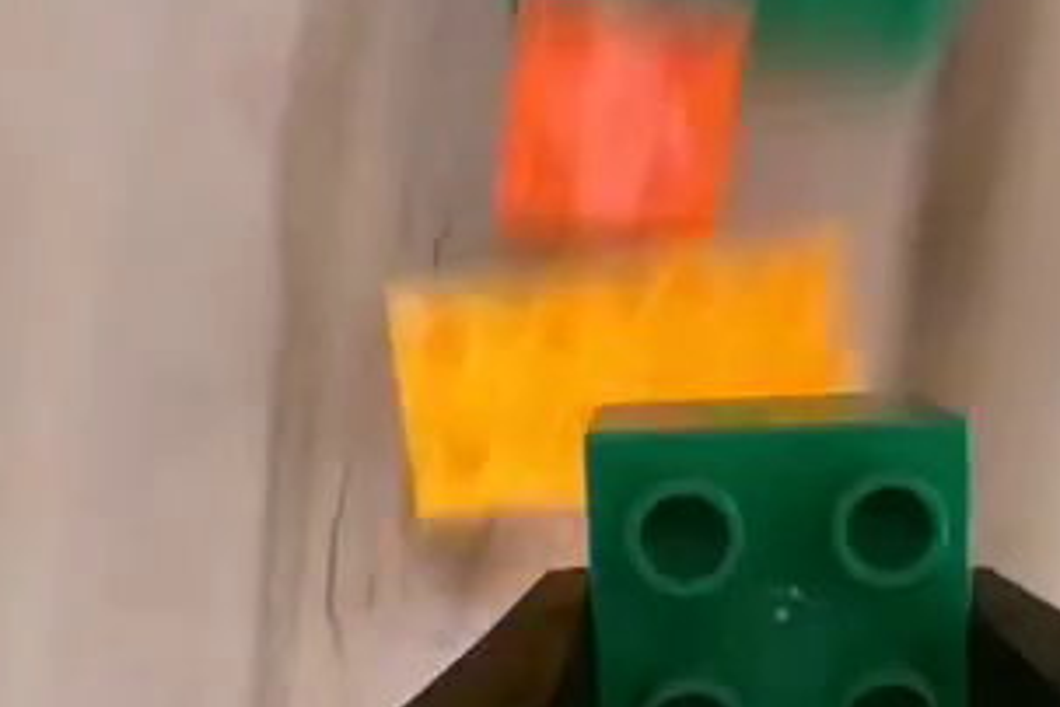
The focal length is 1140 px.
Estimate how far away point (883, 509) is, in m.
0.09
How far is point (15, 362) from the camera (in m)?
0.17
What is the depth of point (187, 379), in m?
0.17
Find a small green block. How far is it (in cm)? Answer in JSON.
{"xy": [778, 593], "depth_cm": 8.9}
